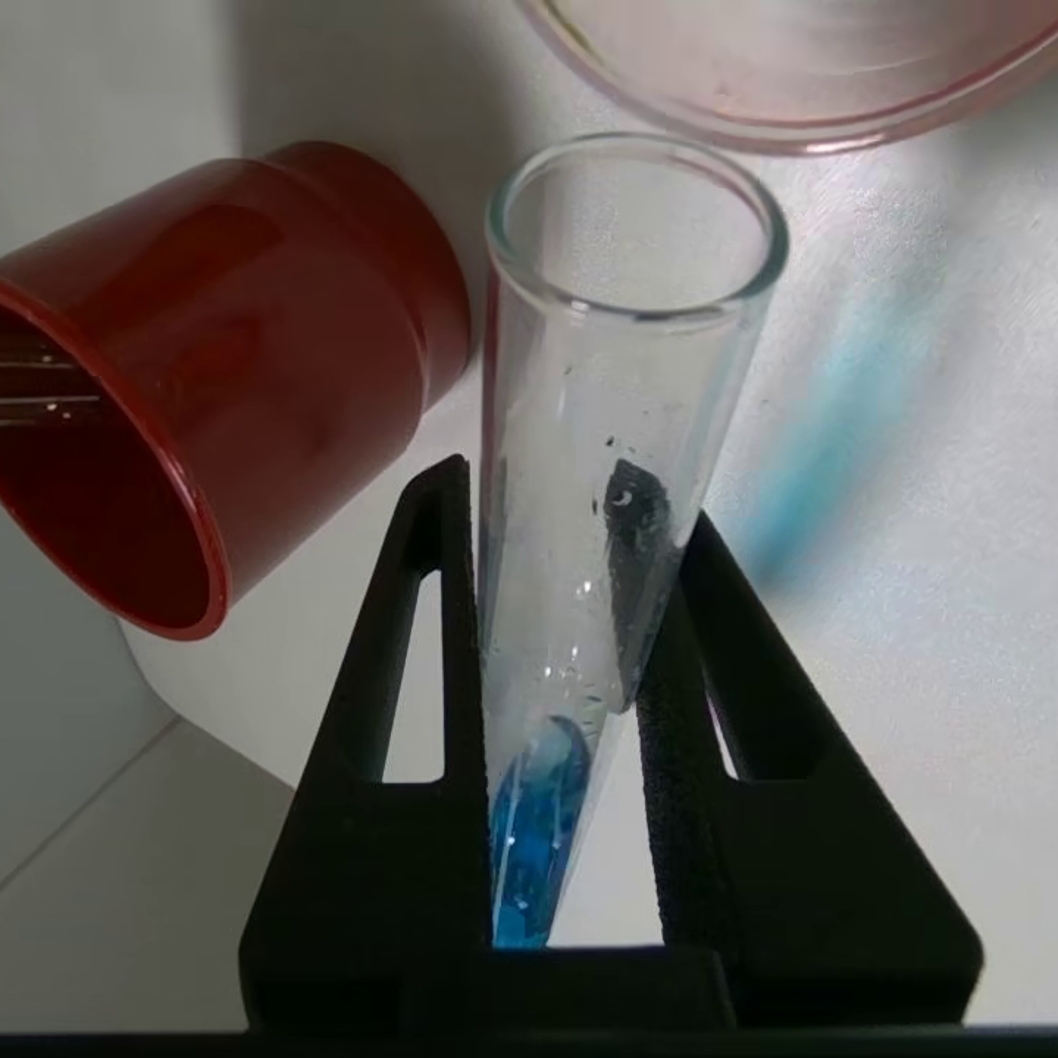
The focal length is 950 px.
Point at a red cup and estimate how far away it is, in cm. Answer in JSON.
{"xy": [252, 306], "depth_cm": 17.3}
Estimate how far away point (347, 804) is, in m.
0.079
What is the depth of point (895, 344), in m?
0.168
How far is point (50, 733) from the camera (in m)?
0.487
